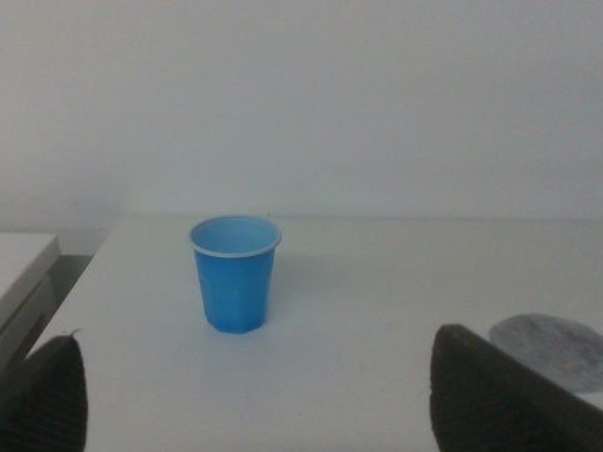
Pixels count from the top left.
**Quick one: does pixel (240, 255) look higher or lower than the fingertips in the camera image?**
Higher.

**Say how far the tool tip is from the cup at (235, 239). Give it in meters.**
Roughly 0.339 m.

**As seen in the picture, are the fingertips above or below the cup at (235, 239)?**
Below.

